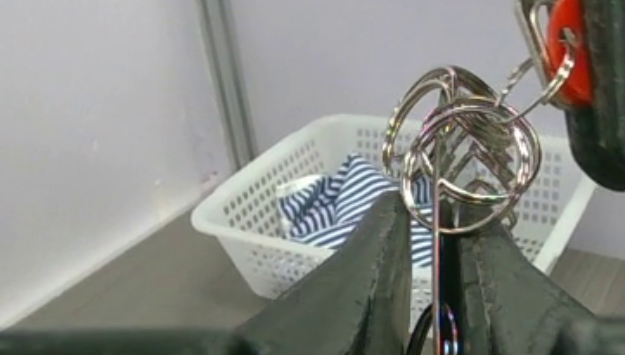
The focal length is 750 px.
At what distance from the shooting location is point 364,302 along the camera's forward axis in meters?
0.092

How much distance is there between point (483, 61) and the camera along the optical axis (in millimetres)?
777

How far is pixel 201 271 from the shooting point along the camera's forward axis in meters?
0.844

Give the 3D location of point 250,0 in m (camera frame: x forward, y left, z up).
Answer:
(0.944, 0.074, 0.220)

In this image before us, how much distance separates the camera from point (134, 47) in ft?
2.984

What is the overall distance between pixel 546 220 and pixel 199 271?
0.375m

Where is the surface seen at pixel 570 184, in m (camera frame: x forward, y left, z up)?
(0.737, -0.264, -0.008)

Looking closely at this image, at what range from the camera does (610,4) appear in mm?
112

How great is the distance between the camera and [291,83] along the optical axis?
96.2 centimetres

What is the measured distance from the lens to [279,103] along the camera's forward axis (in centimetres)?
99.3

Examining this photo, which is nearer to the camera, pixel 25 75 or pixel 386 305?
pixel 386 305

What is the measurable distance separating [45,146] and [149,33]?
0.585 ft

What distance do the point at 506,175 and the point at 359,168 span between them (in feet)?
2.359

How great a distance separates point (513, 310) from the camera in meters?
0.086

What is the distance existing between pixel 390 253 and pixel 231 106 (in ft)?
3.035

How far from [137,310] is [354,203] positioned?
9.48 inches

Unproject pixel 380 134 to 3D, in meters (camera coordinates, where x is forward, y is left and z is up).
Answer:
(0.861, -0.080, 0.050)

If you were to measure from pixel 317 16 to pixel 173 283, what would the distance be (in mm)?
341

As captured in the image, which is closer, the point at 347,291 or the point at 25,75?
the point at 347,291

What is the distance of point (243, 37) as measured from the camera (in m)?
0.980
